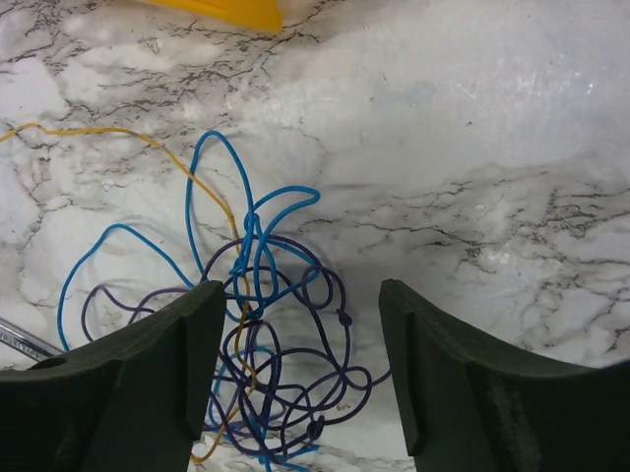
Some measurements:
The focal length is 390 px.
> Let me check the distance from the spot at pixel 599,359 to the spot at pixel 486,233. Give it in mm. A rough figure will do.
about 68 mm
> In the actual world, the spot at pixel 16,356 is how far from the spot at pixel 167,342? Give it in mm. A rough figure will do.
about 208 mm
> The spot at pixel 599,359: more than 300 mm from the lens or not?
no
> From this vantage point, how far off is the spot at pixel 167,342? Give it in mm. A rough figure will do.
about 92 mm
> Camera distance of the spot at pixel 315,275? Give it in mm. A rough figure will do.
about 171 mm
